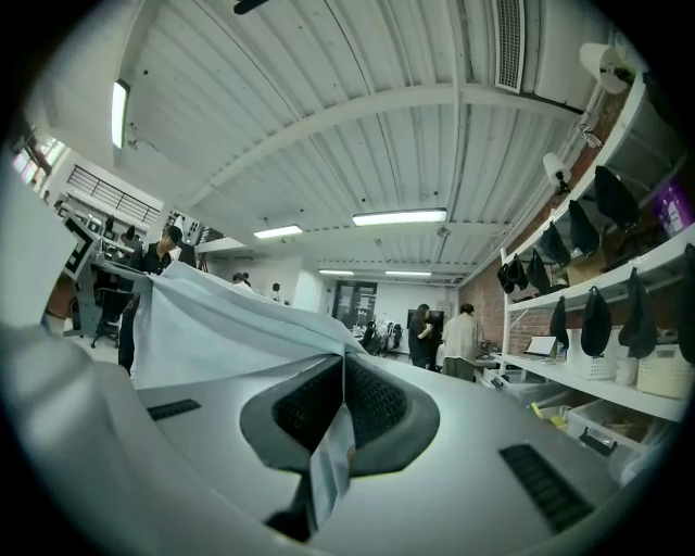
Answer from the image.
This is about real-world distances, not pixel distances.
I'd like to know the distance between point (301, 278) and point (244, 223). roughly 222 cm
does point (301, 278) sit further than 800 cm away from the lens
Return a boolean. false
What's the camera's distance to point (395, 297)? roughly 513 cm
Tell me the distance from the camera to point (244, 223). roughly 340 cm
Which is nearer to us in this shot, point (228, 218) or point (295, 202)? point (295, 202)
Camera-to-point (370, 254) range? roughly 430 cm
What's the camera's distance to point (332, 267)? roughly 505 cm
what is distance between point (228, 218) and point (395, 297) roughly 516 cm
